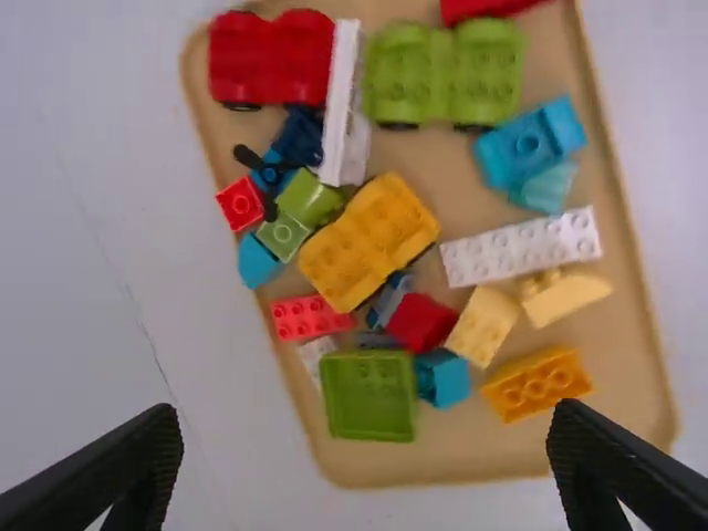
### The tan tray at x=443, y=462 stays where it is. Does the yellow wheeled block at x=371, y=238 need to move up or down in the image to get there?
Down.

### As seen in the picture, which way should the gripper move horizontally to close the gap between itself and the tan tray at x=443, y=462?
Right.

